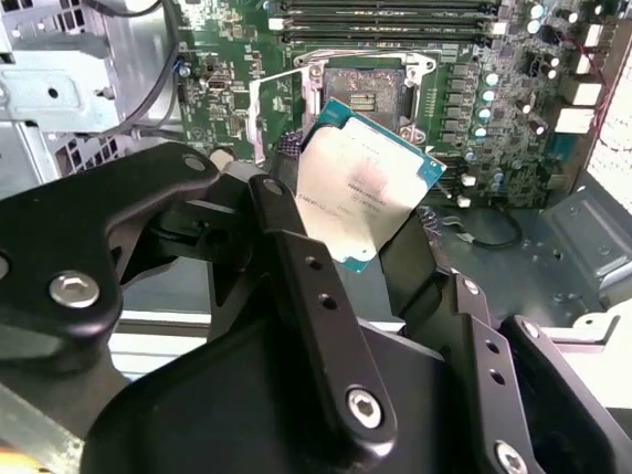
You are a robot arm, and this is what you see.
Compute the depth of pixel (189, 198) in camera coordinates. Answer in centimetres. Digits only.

9.9

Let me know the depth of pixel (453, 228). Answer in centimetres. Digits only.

36.0

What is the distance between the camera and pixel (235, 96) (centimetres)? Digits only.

33.5

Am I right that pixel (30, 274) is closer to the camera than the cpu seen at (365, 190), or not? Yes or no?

yes

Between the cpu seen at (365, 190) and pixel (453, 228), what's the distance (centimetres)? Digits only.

23.7

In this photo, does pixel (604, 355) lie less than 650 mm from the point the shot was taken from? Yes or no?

yes

